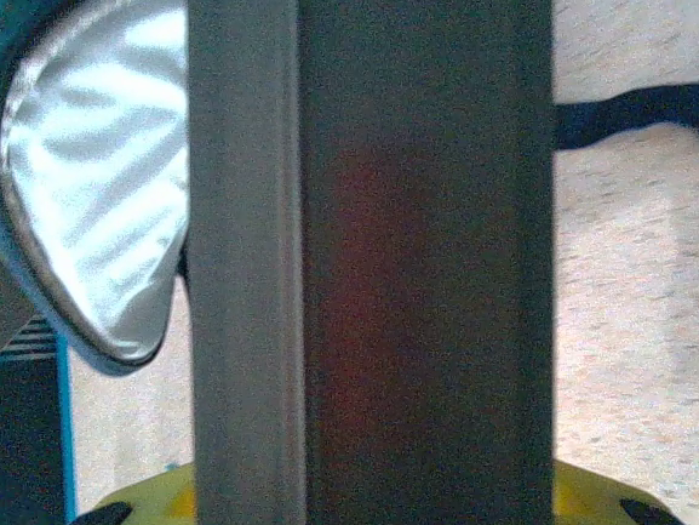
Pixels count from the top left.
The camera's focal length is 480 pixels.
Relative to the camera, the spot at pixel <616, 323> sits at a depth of 21.7 centimetres.
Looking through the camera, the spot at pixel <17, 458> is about 78.4 centimetres away.
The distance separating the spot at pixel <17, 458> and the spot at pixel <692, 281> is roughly 96.2 centimetres.
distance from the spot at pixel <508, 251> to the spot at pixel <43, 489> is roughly 98.3 centimetres
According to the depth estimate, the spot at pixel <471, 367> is 5.3 centimetres from the camera.
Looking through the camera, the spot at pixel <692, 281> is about 19.7 centimetres away.
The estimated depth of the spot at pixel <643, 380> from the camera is 20.7 centimetres.
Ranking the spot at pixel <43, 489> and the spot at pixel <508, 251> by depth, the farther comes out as the spot at pixel <43, 489>.
